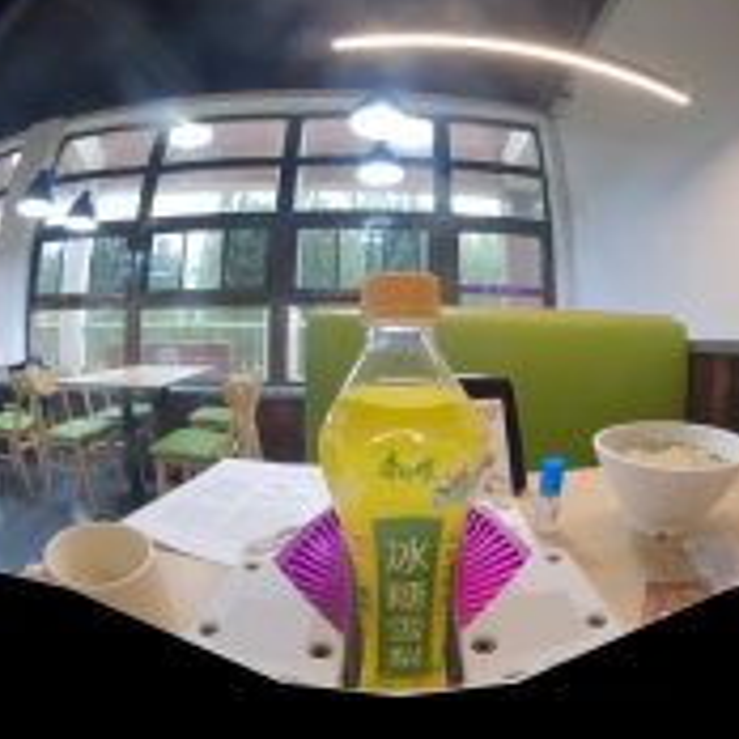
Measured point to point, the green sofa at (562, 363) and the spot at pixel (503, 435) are 69.7 cm apart.
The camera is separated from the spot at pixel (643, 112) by 117.6 cm.
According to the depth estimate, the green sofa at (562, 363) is 103.0 cm from the camera.
